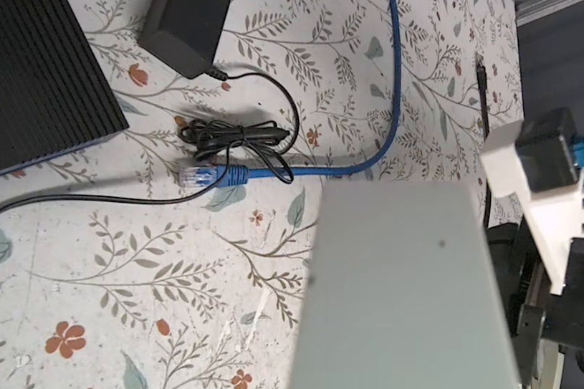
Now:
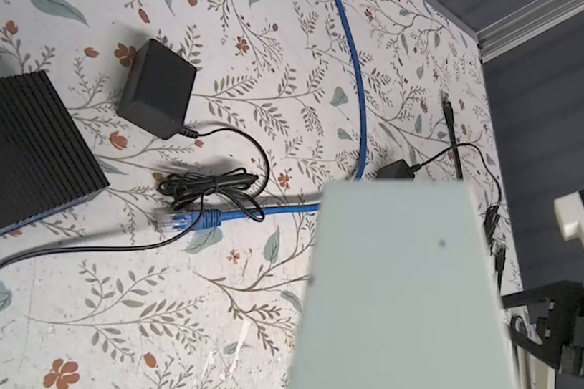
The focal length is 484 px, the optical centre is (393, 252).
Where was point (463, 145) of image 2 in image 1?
[493, 115]
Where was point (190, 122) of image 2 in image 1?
[218, 61]
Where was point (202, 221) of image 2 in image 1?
[227, 178]
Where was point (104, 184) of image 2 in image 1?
[122, 125]
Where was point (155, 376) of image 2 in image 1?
[167, 345]
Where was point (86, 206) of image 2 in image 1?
[99, 148]
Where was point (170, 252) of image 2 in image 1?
[189, 208]
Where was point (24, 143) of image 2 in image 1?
[32, 69]
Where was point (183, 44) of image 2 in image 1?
out of view
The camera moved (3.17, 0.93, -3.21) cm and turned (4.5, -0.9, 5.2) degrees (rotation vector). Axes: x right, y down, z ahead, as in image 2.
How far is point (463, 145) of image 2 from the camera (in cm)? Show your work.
Same point in image 1: (493, 115)
Lens distortion: small, but non-square pixels can throw off triangulation
Depth ≈ 71.6 cm
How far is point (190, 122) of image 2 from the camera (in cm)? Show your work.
Same point in image 1: (218, 61)
Lens distortion: small, but non-square pixels can throw off triangulation
Depth ≈ 36.1 cm
